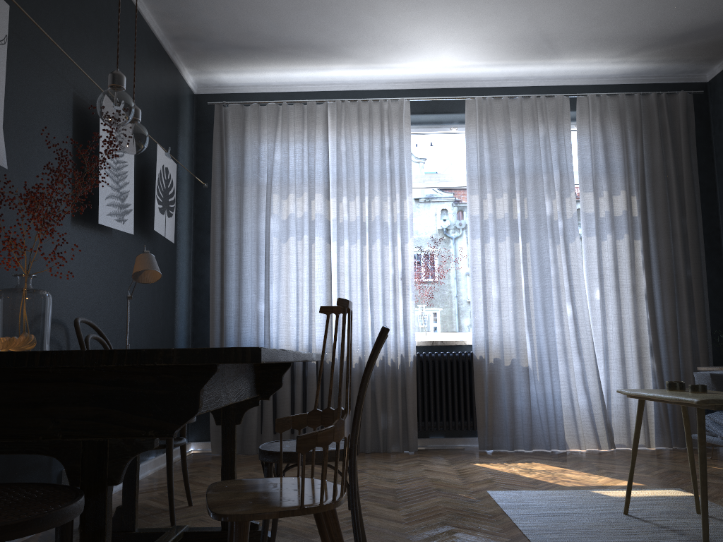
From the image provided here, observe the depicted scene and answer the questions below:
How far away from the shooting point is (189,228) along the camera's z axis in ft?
16.6

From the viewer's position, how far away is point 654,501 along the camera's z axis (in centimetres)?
298

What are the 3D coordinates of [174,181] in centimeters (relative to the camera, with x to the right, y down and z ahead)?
(-130, -69, 434)

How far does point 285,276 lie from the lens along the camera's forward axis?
4.89 metres

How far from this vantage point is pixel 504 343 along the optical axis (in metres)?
4.76

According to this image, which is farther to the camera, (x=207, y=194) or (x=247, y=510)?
(x=207, y=194)

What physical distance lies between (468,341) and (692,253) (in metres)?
1.85

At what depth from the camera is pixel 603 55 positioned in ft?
15.9

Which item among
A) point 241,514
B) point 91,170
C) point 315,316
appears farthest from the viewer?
point 315,316

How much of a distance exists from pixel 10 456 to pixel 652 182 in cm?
468

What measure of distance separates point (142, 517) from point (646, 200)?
13.7ft

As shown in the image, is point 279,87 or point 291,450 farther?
point 279,87

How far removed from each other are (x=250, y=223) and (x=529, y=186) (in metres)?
2.23

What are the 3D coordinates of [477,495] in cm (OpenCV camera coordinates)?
(59, 110, 320)

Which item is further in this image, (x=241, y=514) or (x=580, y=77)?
(x=580, y=77)

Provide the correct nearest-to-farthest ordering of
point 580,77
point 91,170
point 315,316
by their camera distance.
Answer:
point 91,170
point 315,316
point 580,77

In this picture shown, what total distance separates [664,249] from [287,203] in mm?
2954

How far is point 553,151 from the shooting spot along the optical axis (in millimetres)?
5011

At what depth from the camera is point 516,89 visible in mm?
5239

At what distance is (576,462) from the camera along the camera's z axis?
4.12 meters

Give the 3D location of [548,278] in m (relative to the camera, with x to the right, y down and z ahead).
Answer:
(1.43, -0.02, 4.80)

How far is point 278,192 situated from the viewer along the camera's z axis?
16.4 feet

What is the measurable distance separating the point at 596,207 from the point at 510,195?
0.68 m
